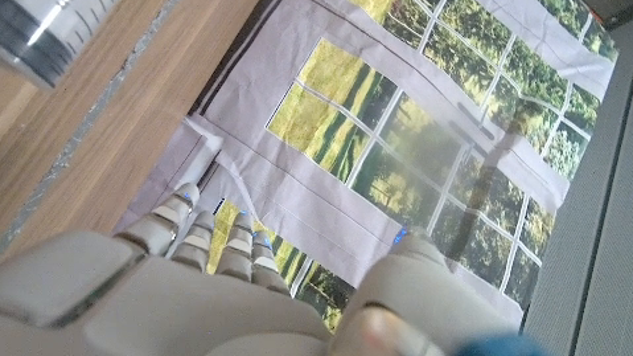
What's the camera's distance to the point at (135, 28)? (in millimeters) Approximately 252 mm
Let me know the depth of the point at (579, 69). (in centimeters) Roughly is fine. Approximately 87 cm
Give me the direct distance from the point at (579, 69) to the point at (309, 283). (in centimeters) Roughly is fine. Approximately 86 cm
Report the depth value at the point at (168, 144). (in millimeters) Approximately 511 mm
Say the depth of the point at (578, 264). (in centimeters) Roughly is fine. Approximately 128 cm
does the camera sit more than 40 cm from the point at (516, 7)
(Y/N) Y
